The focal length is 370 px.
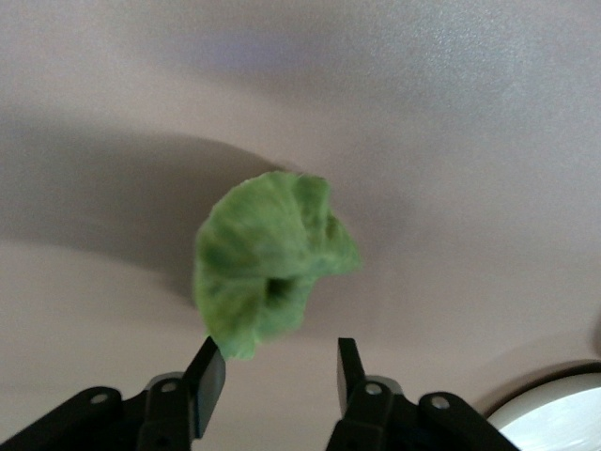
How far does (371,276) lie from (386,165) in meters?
0.08

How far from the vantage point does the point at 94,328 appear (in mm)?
226

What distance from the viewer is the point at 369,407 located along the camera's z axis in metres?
0.11

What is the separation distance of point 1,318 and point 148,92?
166 mm

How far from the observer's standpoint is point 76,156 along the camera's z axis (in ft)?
0.54

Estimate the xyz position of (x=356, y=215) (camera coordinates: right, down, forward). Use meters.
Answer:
(0.030, -0.008, 0.208)

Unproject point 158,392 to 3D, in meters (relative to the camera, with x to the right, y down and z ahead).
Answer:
(-0.046, 0.052, 0.115)

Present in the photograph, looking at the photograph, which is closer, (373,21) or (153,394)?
(153,394)

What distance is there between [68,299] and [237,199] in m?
0.14

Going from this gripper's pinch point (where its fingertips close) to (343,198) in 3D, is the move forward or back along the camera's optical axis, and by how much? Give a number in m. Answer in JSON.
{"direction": "forward", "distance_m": 0.035}

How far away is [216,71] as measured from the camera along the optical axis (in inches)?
6.00

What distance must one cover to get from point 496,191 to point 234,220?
159mm

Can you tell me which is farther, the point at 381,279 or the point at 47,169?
the point at 381,279

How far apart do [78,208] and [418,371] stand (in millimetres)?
287

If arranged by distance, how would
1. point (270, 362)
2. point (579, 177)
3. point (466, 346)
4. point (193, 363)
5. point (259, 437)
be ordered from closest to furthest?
point (193, 363)
point (579, 177)
point (270, 362)
point (466, 346)
point (259, 437)

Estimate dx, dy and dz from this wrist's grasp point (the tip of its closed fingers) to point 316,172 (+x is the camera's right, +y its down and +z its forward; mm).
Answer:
(17, -92, 23)

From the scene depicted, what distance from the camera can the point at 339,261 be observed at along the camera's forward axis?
0.18 metres

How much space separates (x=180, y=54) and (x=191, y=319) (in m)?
0.16

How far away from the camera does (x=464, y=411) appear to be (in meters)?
0.10

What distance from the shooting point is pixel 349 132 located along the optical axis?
178mm

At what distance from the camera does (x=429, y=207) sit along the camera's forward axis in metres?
0.21

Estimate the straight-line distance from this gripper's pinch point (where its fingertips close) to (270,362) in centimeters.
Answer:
11.8

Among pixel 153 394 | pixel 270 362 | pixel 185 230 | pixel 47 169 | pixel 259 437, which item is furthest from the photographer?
pixel 259 437

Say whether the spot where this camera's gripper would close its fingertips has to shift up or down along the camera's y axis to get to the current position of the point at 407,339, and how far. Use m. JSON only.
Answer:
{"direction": "down", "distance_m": 0.025}

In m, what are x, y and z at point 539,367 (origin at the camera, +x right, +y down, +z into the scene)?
(0.228, 0.133, 0.348)

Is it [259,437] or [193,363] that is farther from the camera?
[259,437]

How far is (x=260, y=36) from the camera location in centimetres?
14.7
